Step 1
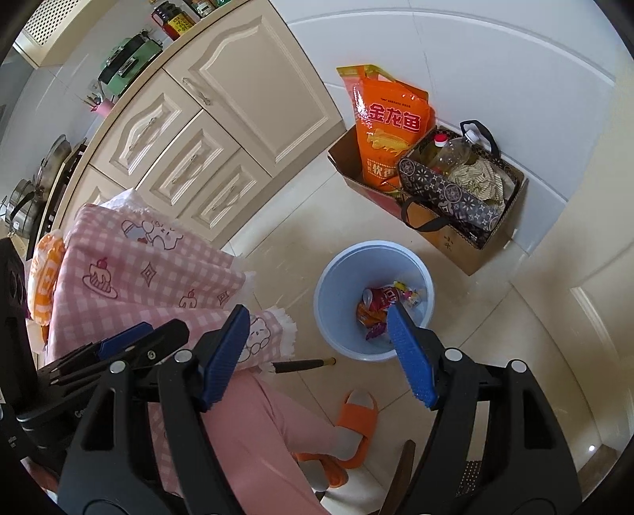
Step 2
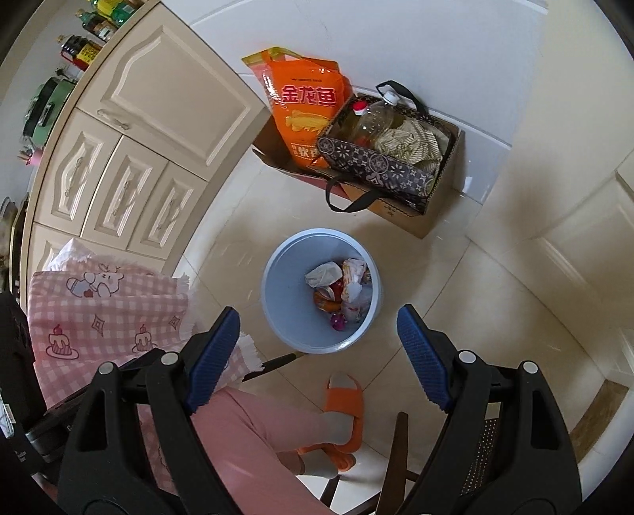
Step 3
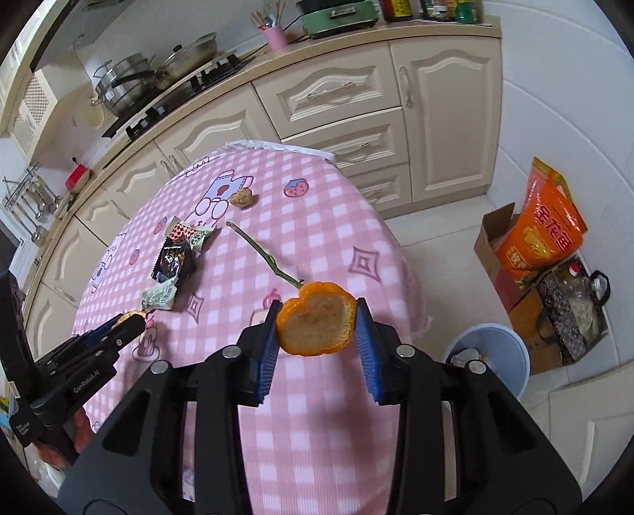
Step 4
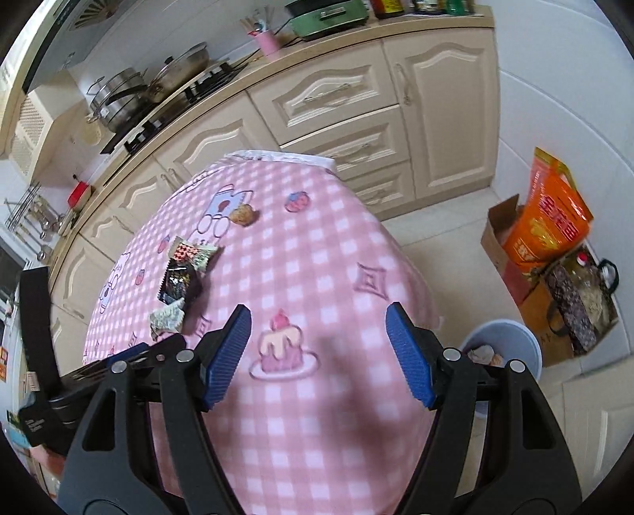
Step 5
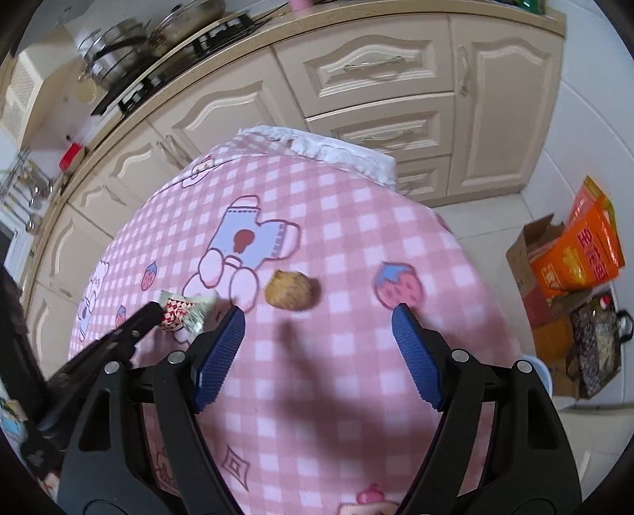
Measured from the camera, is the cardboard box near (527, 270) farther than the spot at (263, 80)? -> Yes.
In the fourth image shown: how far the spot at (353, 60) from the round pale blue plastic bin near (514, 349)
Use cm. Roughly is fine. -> Approximately 92 cm.
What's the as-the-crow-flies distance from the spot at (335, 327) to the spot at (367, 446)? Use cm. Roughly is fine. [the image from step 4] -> Approximately 8 cm.
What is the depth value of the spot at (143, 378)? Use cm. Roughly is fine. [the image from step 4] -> Approximately 6 cm.
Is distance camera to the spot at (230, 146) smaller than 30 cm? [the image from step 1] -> No.
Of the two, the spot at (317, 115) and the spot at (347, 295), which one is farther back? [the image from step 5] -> The spot at (317, 115).
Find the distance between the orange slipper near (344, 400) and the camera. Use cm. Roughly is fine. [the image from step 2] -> Approximately 57 cm.
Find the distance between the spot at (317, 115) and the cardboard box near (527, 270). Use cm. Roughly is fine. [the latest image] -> Approximately 78 cm.
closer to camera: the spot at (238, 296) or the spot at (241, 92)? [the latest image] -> The spot at (238, 296).
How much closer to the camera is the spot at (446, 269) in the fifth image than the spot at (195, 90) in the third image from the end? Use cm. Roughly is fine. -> 65 cm.
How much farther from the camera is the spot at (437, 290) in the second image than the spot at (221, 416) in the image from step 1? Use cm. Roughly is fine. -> 37 cm.
